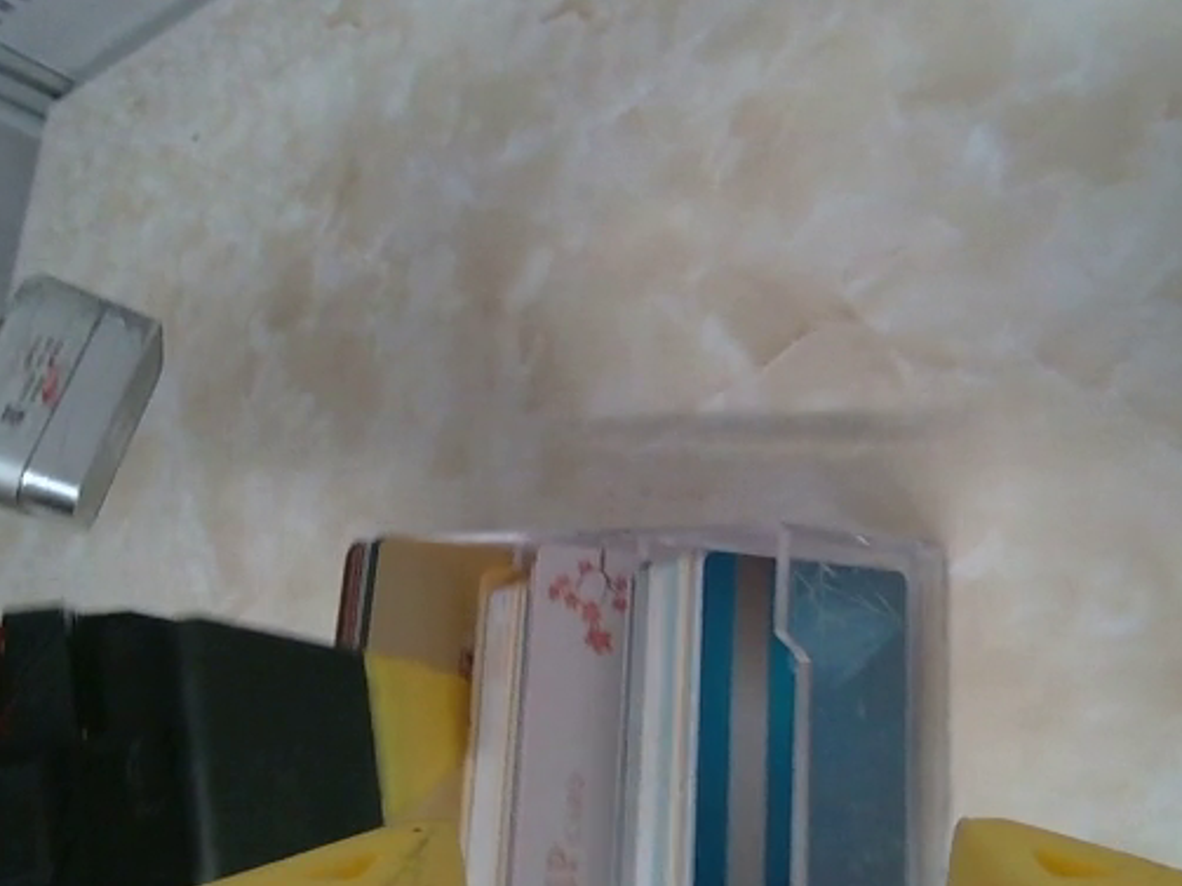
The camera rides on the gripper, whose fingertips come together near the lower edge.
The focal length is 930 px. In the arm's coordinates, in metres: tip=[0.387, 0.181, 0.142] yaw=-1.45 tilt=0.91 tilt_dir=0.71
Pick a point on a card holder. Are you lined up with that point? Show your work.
Card holder: at (833, 739)
Where the gripper would land, going straight down: (1056, 808)
Error right in the image: about -0.036 m
Error up in the image: about 0.014 m
Image right, in the arm's axes = (cos(yaw), sin(yaw)) = (cos(-1.45), sin(-1.45)) = (0.121, -0.993)
Image up, in the arm's axes = (-sin(yaw), cos(yaw)) = (0.993, 0.121)
Move = error right * image right + error up * image up = -0.036 * (0.121, -0.993) + 0.014 * (0.993, 0.121) = (0.010, 0.037) m
Goal = tip + move = (0.387, 0.181) + (0.010, 0.037) = (0.397, 0.218) m
Length of the move = sqrt(0.010^2 + 0.037^2) = 0.038 m
Lined up (within 0.02 m)? 0.038 >= 0.02, so no
